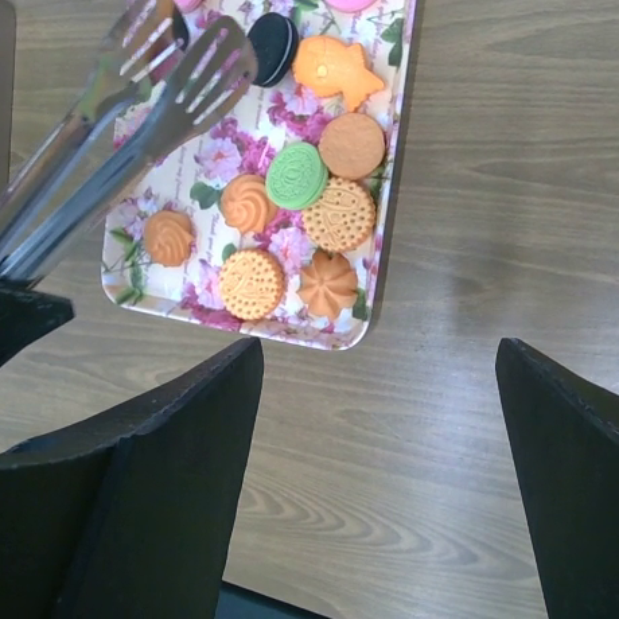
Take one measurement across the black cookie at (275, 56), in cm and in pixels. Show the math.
Physical size ≈ 4.4 cm
Endpoints: (271, 12), (279, 83)
Size in pixels = √((279 - 271)² + (83 - 12)²) = 71 px
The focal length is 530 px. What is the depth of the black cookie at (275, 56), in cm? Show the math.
Distance = focal length · physical size / size in pixels = 530 · 4.4 / 71 = 32.8 cm
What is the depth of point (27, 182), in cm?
24.5
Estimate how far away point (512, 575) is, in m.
0.326
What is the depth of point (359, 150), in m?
0.325
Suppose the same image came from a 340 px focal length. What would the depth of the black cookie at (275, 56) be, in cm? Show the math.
Distance = focal length · physical size / size in pixels = 340 · 4.4 / 71 = 21.1 cm
